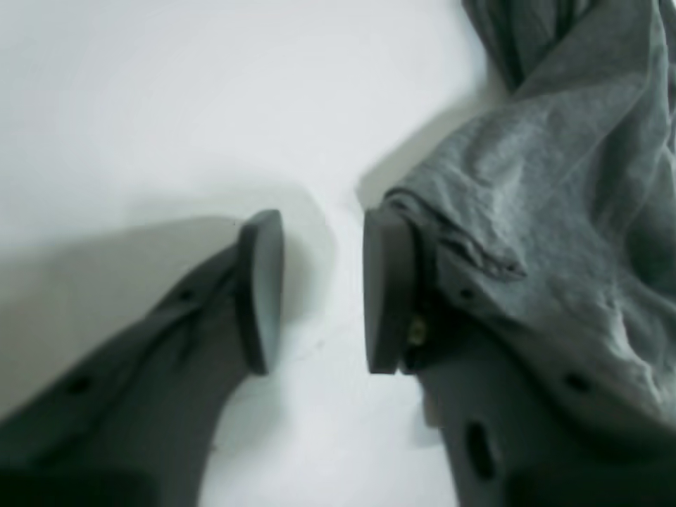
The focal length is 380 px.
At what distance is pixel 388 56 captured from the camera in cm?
16.0

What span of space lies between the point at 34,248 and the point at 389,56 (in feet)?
0.467

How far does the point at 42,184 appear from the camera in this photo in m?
0.091

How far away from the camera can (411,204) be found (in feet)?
0.443

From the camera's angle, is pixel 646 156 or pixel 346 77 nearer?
pixel 346 77

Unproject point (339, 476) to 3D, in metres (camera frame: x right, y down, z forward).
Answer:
(0.000, 0.070, 0.118)

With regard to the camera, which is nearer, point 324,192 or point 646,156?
point 324,192

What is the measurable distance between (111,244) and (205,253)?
0.024 m

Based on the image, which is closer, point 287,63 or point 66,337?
point 66,337

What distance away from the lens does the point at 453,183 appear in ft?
0.463

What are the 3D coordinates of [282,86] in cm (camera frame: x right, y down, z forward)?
(-1.9, -5.8, 13.2)

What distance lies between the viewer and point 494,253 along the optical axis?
0.497 feet

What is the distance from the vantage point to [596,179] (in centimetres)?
20.5

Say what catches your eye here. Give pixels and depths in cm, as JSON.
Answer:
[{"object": "T-shirt", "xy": [579, 247], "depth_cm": 19.3}]

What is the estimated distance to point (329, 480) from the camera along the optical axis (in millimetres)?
116

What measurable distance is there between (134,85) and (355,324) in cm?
9.8

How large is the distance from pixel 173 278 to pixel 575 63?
20.0cm

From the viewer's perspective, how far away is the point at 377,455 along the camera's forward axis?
126mm
